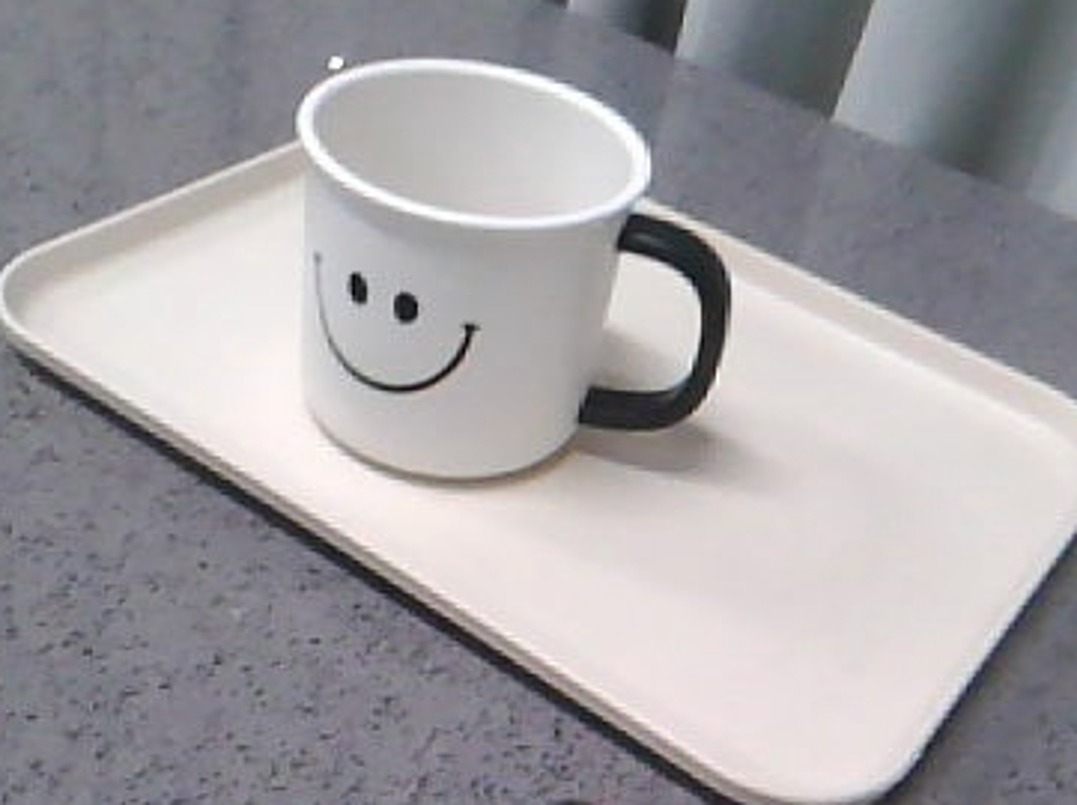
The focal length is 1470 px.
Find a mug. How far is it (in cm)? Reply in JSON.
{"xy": [475, 186], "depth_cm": 44.2}
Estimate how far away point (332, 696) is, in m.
0.354
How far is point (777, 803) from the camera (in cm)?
33.5
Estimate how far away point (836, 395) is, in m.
0.483
